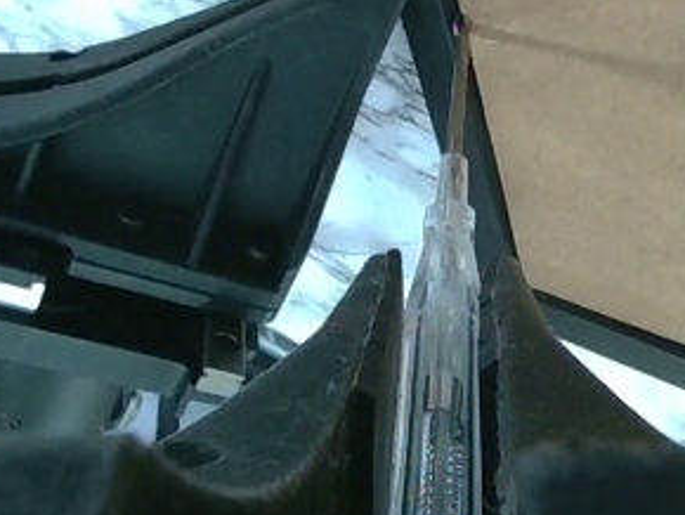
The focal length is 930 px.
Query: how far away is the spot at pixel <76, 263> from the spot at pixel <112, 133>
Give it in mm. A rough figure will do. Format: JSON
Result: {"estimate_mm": 29}
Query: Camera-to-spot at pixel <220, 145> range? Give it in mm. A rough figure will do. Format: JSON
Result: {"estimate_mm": 214}
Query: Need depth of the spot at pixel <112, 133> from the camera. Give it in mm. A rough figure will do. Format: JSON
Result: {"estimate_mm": 208}
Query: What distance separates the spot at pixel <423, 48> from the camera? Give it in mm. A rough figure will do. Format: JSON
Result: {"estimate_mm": 226}
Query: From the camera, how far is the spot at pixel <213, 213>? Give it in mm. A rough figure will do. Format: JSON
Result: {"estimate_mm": 218}
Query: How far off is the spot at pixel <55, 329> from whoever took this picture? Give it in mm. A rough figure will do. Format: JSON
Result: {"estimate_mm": 208}
